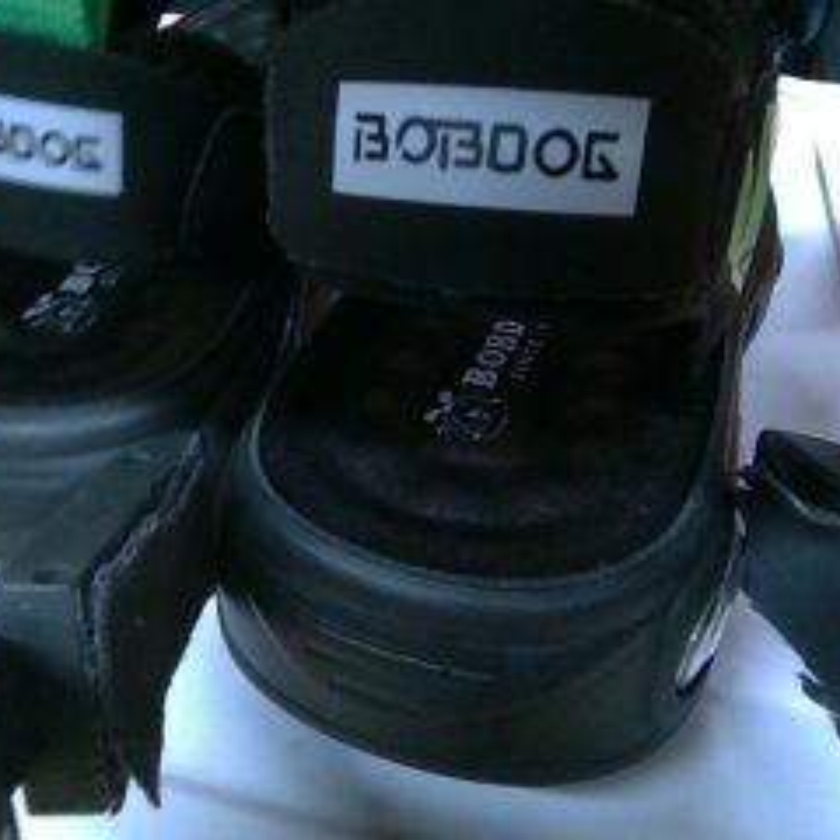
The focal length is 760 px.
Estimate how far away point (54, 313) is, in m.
0.129
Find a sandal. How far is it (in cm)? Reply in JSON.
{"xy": [477, 523], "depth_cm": 9.3}
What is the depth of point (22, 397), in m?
0.117
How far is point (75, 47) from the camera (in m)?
0.101
